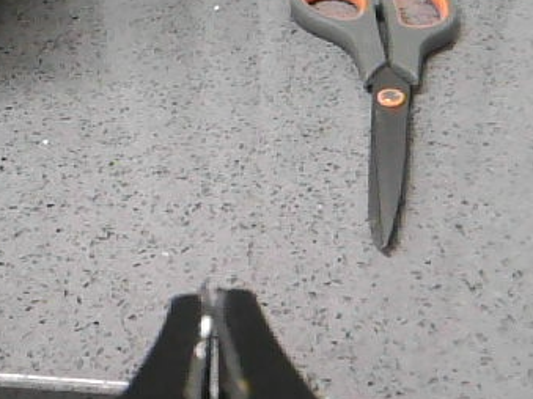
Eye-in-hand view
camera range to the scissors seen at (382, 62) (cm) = 33.9
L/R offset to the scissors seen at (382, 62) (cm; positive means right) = 7.8
